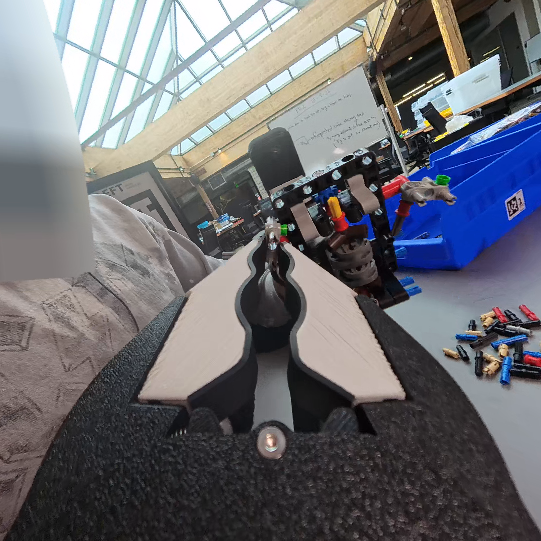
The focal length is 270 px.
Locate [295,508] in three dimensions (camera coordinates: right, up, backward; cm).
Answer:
(0.4, -3.8, -4.4)

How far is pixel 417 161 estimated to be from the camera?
4861 millimetres

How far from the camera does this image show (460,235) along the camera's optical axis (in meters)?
0.328

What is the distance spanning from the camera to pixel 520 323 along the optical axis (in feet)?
0.728

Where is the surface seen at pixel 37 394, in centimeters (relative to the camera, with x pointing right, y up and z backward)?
(-16.3, -8.7, -19.2)

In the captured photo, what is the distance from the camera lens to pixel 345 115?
227.9 centimetres

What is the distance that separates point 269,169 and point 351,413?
0.256m

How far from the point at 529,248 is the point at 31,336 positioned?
504 mm

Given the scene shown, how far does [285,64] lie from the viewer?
4.806 meters

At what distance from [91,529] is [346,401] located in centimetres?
5.1

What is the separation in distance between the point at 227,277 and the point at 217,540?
74mm

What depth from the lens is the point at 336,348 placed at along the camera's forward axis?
76mm

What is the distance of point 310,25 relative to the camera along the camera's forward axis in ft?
14.960

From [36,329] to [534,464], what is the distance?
33.5 centimetres

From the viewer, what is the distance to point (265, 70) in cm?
488.0

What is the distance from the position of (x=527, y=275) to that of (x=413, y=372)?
0.311m

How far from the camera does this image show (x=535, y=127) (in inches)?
16.32

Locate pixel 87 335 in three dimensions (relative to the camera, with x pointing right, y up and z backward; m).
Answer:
(-0.159, -0.056, -0.239)
